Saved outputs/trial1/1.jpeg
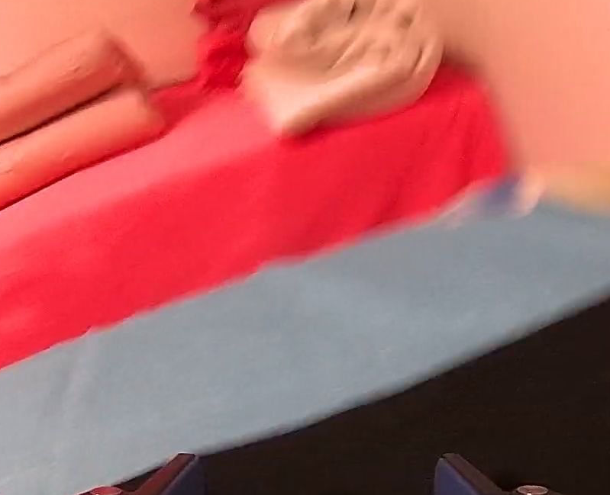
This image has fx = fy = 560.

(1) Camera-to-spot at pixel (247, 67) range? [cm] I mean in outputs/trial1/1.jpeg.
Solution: Looks like 96 centimetres.
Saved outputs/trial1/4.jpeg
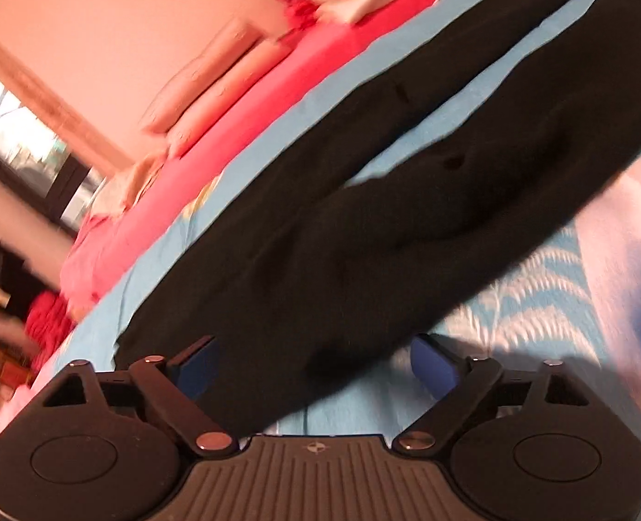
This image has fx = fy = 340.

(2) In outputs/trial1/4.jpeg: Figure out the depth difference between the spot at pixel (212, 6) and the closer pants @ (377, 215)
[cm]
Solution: 94 centimetres farther.
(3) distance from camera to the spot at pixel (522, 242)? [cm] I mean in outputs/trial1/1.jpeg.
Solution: About 29 centimetres.
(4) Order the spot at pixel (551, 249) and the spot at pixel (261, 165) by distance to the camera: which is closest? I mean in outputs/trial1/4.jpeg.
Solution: Closer: the spot at pixel (551, 249)
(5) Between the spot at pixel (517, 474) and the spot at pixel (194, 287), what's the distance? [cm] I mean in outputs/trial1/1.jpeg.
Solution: roughly 62 centimetres
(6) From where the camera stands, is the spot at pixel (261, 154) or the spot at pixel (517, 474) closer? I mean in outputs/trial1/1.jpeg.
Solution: The spot at pixel (517, 474) is nearer the lens.
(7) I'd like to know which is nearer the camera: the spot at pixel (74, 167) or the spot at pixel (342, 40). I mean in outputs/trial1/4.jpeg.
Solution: The spot at pixel (342, 40) sits closer.
